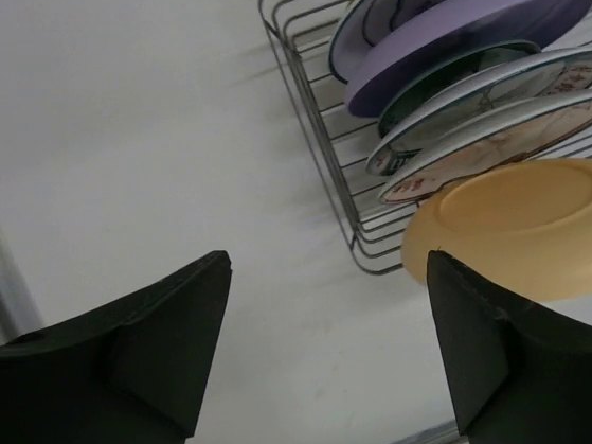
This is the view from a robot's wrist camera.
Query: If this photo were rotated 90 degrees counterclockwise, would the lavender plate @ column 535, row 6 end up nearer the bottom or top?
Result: top
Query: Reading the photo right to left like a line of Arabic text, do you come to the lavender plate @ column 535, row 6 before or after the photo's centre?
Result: before
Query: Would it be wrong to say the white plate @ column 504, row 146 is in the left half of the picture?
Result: yes
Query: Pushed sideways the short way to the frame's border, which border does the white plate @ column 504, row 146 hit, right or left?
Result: right
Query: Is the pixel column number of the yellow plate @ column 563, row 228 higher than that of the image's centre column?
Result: yes
